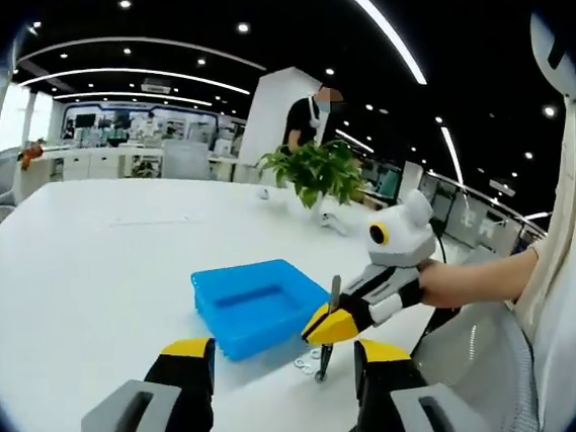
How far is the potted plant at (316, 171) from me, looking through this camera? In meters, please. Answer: 0.693
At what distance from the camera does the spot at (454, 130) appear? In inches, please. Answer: 114.5
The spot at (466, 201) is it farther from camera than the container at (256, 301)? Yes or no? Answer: Yes.
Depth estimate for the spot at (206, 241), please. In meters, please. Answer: 0.459
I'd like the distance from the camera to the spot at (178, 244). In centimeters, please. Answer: 41.0
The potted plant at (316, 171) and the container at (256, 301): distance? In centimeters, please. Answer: 49.9
